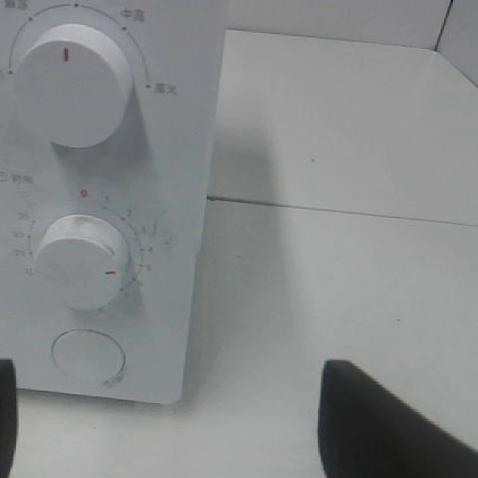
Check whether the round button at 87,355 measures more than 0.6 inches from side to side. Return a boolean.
true

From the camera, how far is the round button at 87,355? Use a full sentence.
From the viewpoint of this photo, the round button at 87,355 is 11.0 inches away.

